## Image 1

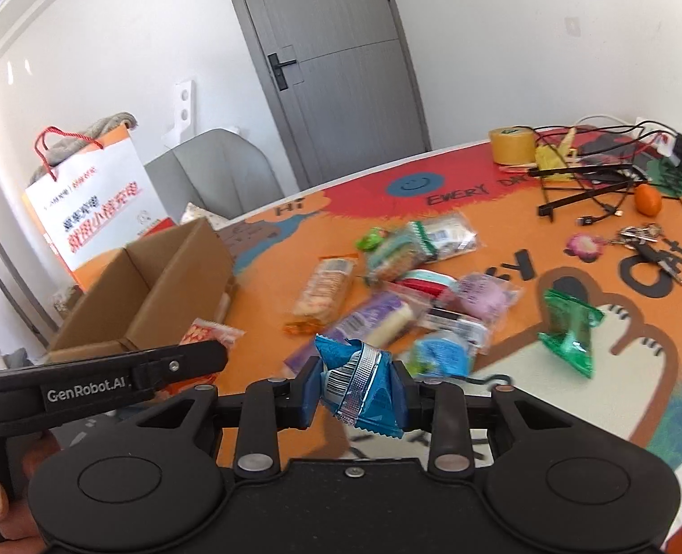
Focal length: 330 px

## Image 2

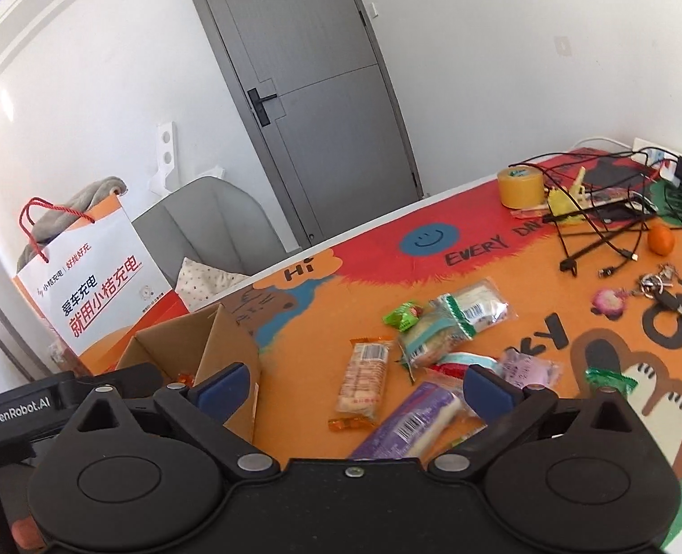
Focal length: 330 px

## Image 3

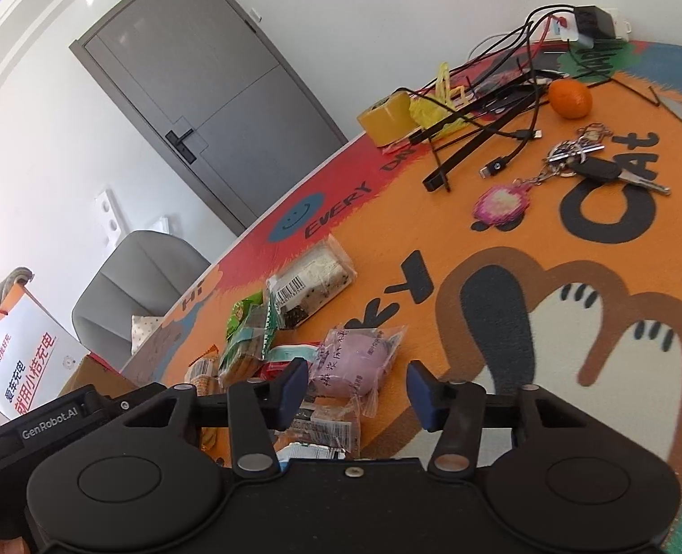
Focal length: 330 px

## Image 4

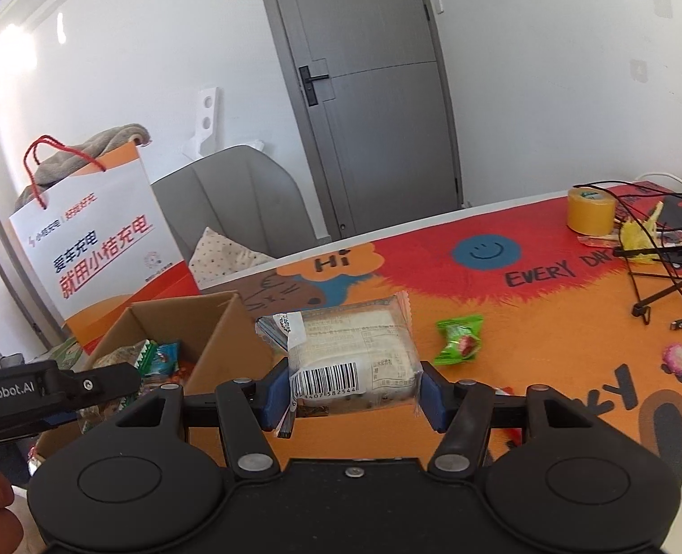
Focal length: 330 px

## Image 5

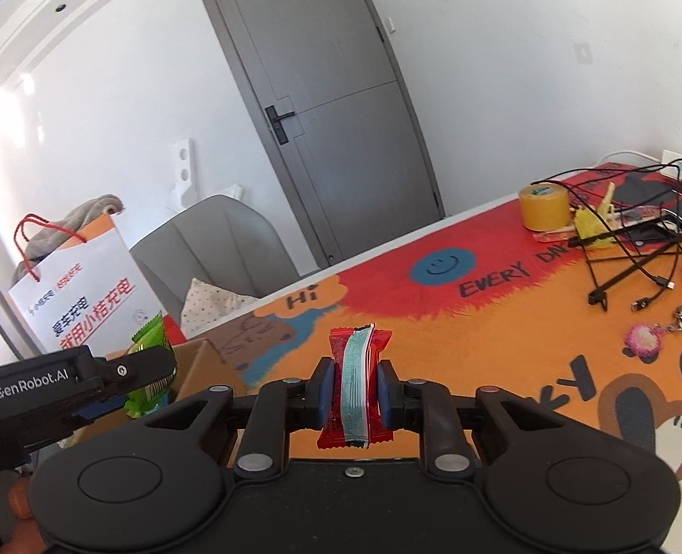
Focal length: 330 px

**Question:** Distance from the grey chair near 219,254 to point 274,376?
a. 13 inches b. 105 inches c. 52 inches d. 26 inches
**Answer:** d

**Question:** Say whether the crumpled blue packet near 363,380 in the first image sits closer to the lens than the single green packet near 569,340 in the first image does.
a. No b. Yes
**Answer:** b

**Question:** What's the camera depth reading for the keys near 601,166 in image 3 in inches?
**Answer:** 6 inches.

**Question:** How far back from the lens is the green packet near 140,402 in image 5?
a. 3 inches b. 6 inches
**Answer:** b

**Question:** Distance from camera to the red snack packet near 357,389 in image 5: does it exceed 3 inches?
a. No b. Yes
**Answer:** b

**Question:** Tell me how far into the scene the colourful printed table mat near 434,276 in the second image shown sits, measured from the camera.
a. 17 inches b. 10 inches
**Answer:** a

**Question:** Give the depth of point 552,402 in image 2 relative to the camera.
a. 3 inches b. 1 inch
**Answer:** a

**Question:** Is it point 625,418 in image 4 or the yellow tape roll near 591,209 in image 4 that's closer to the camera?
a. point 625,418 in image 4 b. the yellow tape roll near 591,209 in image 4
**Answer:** a

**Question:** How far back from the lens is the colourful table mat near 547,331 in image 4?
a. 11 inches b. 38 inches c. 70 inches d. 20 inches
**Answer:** a

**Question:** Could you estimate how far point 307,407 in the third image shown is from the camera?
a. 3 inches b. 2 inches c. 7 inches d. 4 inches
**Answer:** c

